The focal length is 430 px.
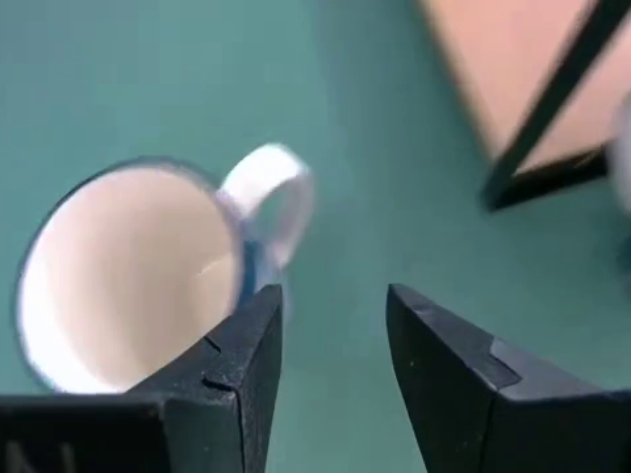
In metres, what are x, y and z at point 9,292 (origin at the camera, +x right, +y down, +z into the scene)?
(-0.202, 0.037, 0.275)

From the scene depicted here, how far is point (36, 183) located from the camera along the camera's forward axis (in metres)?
0.296

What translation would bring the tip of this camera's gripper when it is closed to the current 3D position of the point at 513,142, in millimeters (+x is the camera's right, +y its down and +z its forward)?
(63, -53, 46)

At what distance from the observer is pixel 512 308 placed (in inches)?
8.37

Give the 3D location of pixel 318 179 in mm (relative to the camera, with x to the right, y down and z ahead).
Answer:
(2, -34, 253)

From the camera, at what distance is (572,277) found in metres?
0.211

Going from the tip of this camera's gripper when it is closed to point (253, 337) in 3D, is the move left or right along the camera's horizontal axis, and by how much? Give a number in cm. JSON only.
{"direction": "left", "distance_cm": 1.9}

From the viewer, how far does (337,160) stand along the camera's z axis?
25.4 cm

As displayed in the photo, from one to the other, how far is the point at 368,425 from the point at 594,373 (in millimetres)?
108

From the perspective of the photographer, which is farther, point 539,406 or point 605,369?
point 605,369

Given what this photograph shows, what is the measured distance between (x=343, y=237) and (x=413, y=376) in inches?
6.05

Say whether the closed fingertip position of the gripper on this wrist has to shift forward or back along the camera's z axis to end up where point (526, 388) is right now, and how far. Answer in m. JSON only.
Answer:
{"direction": "back", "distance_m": 0.049}

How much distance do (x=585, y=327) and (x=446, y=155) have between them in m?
0.111

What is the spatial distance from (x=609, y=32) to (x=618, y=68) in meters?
0.120

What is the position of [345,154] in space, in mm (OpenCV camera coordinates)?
(17, -49, 254)

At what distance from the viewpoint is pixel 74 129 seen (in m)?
0.303

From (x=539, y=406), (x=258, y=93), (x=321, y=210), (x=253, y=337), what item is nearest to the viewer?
(x=539, y=406)

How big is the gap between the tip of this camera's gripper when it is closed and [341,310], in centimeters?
12.1

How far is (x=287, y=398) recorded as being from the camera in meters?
0.221

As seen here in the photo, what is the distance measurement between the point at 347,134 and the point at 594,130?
125 millimetres

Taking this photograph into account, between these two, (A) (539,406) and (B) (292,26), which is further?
(B) (292,26)

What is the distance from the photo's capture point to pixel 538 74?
197mm

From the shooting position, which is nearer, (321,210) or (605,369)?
(605,369)

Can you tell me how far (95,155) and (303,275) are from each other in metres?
0.174

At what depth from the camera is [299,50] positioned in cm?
28.2

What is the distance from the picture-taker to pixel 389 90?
26.0 cm

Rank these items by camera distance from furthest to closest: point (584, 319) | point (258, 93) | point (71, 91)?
point (71, 91) → point (258, 93) → point (584, 319)
